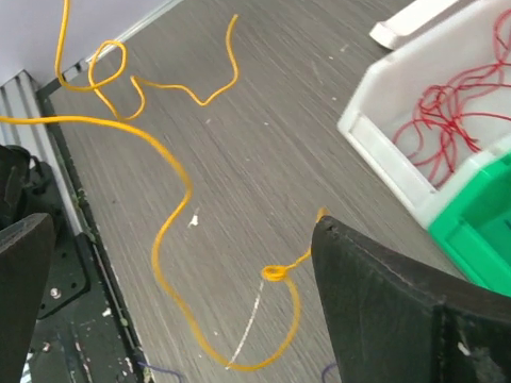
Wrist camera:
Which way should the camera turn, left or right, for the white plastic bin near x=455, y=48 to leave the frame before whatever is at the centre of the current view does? left
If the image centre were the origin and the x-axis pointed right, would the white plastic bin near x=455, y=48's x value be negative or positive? positive
